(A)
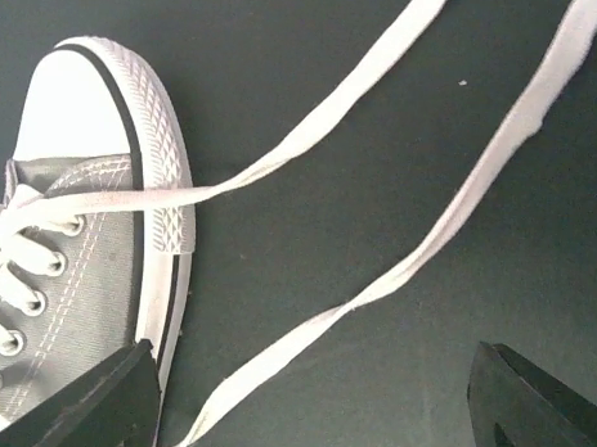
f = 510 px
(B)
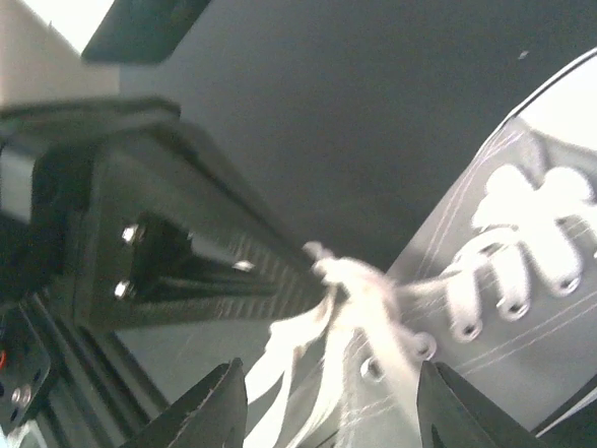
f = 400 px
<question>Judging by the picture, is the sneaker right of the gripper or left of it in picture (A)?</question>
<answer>left</answer>
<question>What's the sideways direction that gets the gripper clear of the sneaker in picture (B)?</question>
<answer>left</answer>
